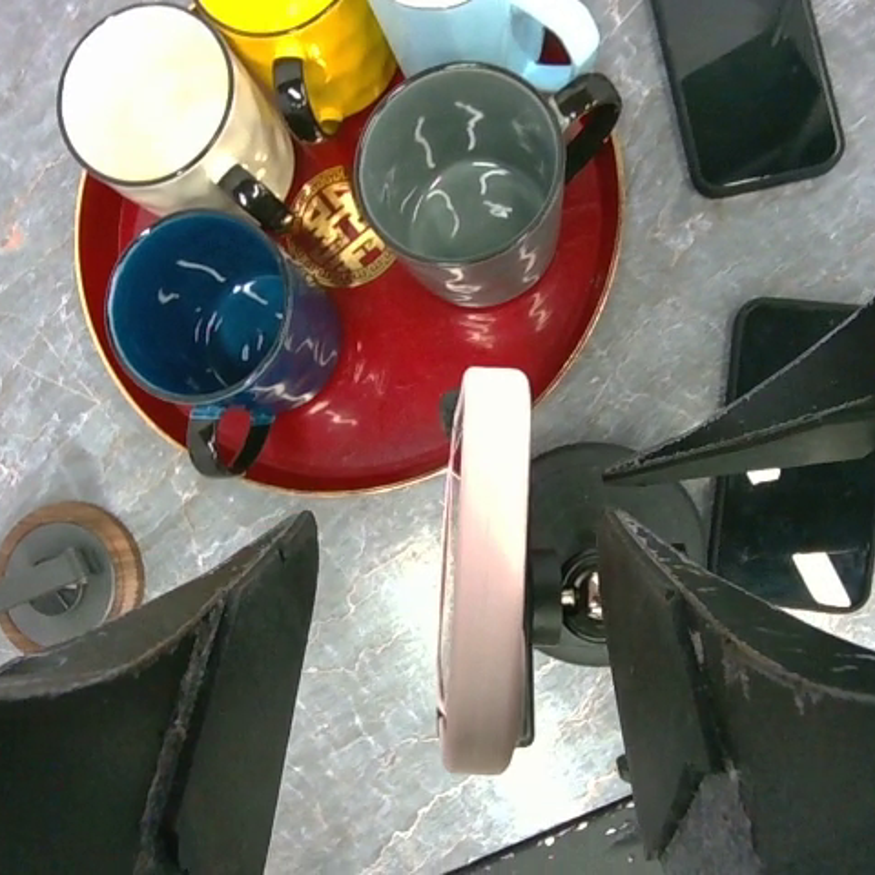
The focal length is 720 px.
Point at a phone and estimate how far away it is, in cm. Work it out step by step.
Position in the image: (742, 59)
Edges: (675, 102), (824, 68)
Apparent span = √((824 − 675)² + (102 − 68)²) = 153 px
Physical span ≈ 7.6 cm
Depth = focal length × physical span ÷ apparent span = 720 × 7.6 ÷ 153 = 35.8 cm
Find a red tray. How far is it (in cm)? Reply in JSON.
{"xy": [370, 432], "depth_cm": 38.7}
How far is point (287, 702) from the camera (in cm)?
12.2
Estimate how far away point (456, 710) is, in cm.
12.0
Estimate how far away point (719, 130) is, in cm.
36.6
